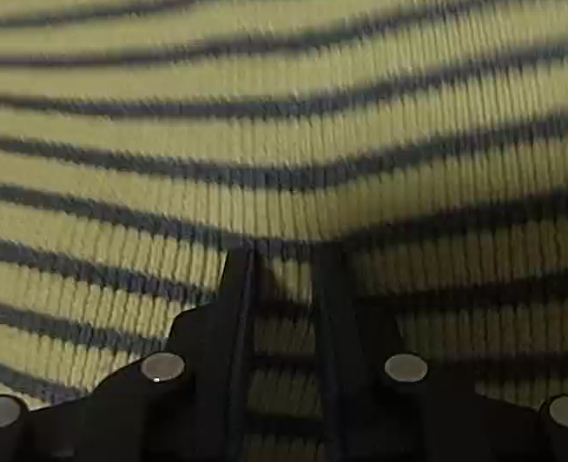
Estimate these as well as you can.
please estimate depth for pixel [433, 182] around 11.1 centimetres
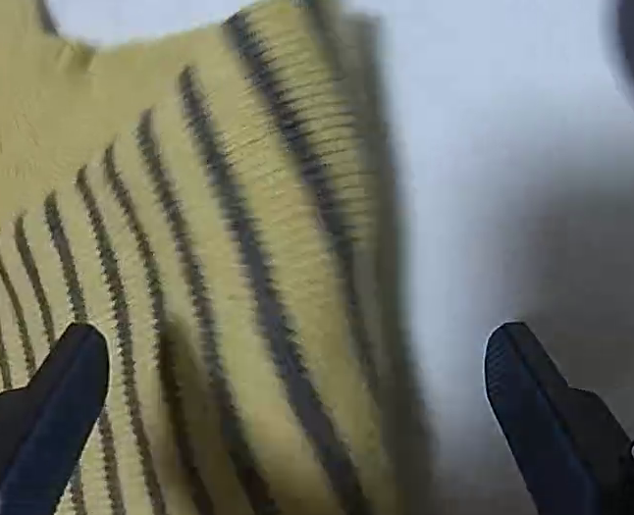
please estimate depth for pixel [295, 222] around 13.7 centimetres
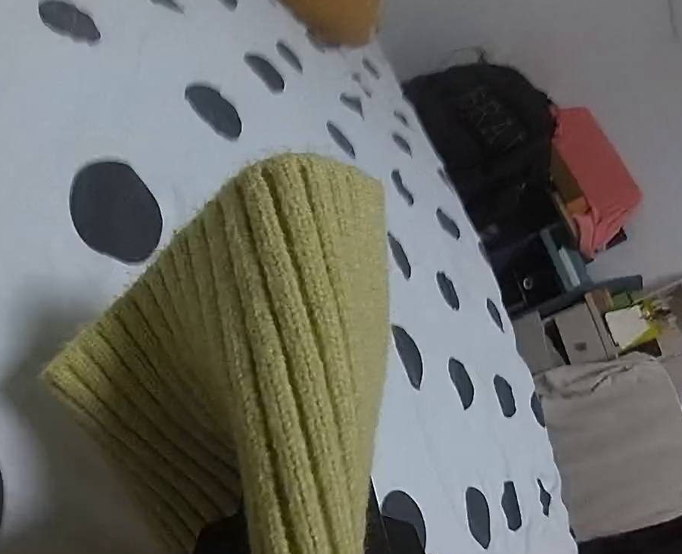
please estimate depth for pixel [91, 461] around 14.3 centimetres
